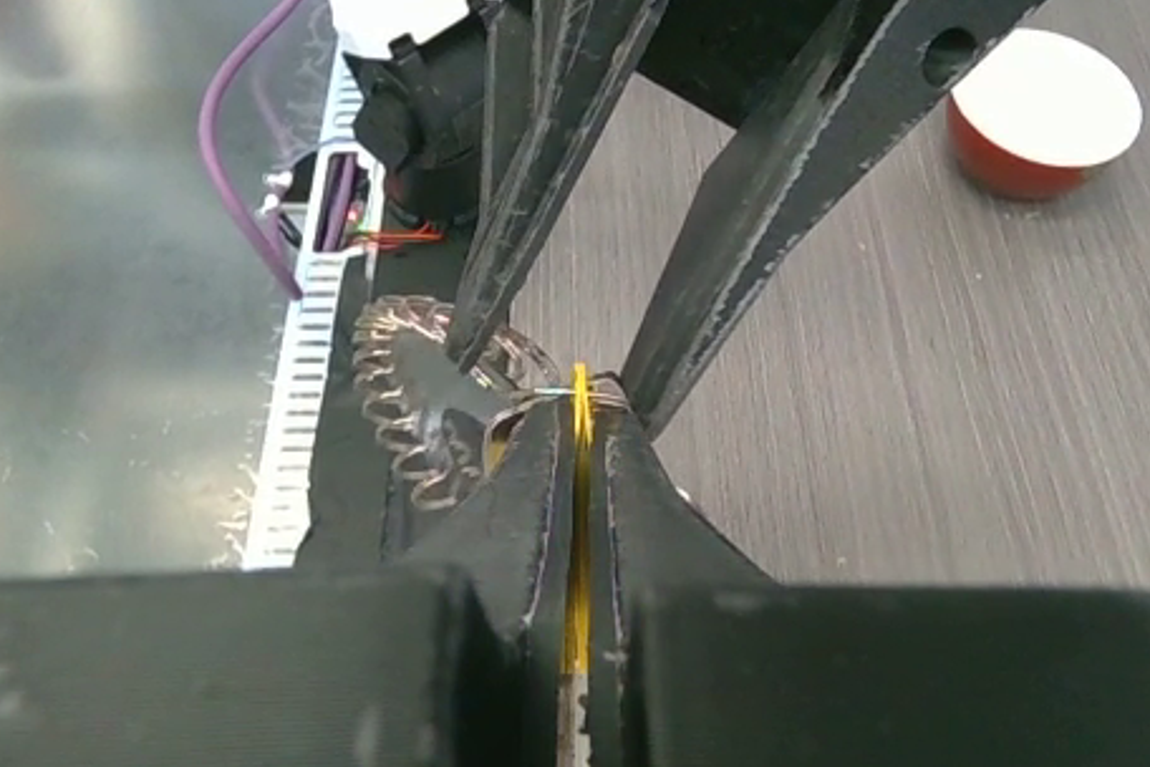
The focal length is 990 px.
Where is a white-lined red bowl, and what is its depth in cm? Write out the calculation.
Position in the image: (1045, 114)
Opposite edges: (974, 180), (1107, 55)
Apparent size = √((1107 − 974)² + (180 − 55)²) = 183 px
Real size ≈ 11.5 cm
Distance from the camera = focal length × real size / apparent size = 990 × 11.5 / 183 = 62.2 cm
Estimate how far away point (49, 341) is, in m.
0.55
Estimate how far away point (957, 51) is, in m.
0.15
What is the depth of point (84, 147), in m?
0.63
